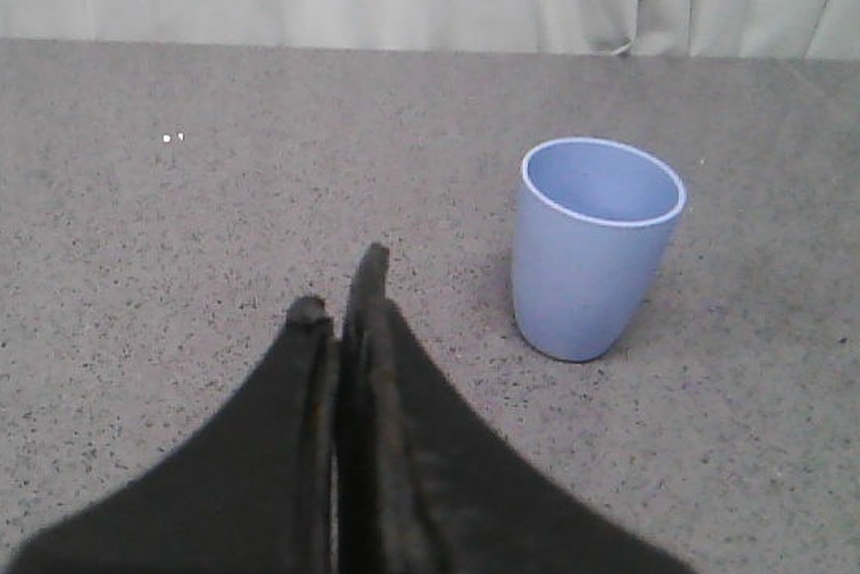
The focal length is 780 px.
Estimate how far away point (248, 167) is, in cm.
57.8
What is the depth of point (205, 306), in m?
0.46
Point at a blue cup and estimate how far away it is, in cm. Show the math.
Pixel: (600, 204)
Edge pixels: (534, 345), (620, 144)
Size in pixels = √((620 − 534)² + (345 − 144)²) = 219 px
True size ≈ 11.9 cm
Distance from the camera = focal length × true size ÷ size in pixels = 780 × 11.9 ÷ 219 = 42.4 cm
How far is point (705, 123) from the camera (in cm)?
66.2
